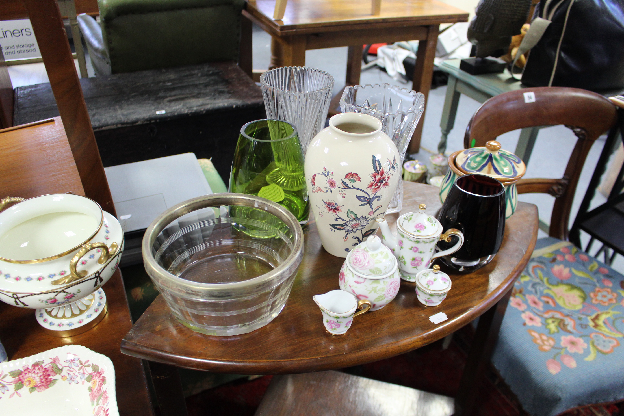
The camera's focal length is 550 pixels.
From where the picture was taken, the small lidded pot with roses @ x=371, y=273 is about 86 cm away.
From where the picture was taken, the green glass vase @ x=271, y=166 is about 100 cm away.
From where the picture was taken, the white teapot with pink roses @ x=417, y=241 is about 90 cm away.
From where the picture was taken, the lidded ceramic jar with green pattern is about 101 cm away.
From where the picture was taken, the cream ceramic vase @ x=350, y=179 is about 88 cm away.
From where the picture was taken, pixel x=147, y=327 is about 88 cm away.
